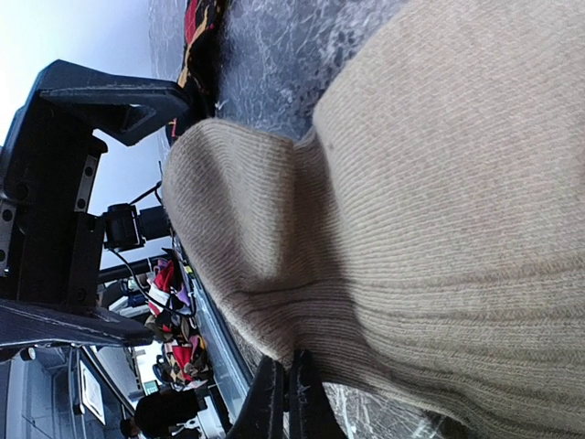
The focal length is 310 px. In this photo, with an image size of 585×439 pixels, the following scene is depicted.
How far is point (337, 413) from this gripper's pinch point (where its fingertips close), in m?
0.058

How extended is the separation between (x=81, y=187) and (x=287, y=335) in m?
0.144

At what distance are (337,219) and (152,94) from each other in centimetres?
8.7

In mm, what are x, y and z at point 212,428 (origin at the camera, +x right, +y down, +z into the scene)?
(-234, 681, 848)

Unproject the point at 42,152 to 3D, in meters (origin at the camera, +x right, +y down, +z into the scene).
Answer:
(-0.117, -0.032, 0.118)

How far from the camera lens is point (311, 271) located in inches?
3.42

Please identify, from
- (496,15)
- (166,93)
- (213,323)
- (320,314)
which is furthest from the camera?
(213,323)

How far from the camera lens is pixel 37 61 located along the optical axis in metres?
0.469

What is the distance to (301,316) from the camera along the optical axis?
0.286 ft

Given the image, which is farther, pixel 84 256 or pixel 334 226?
pixel 84 256

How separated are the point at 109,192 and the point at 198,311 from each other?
1.294ft

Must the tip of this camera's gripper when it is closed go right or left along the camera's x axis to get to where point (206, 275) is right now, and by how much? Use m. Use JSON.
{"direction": "left", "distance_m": 0.023}

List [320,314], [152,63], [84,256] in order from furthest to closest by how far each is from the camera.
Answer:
[152,63], [84,256], [320,314]

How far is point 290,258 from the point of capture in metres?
0.086

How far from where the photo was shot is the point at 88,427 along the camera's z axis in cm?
254.0

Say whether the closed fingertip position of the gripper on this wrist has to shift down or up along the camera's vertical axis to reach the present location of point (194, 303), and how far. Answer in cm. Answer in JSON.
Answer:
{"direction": "down", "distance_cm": 10.9}

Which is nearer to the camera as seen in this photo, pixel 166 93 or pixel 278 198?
pixel 278 198

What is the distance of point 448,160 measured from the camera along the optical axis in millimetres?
48

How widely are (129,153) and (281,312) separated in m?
0.728

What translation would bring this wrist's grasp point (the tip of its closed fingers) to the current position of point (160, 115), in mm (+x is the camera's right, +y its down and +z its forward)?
(-56, -98, 33)

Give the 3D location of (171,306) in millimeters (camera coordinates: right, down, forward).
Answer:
(-276, 213, 711)

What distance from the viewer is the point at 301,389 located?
76mm

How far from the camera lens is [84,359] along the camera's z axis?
290.6cm

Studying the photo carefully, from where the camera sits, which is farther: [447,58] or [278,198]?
[278,198]

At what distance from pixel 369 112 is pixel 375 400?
9.5 cm

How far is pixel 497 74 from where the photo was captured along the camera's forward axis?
0.036 metres

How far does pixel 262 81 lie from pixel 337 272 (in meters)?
0.085
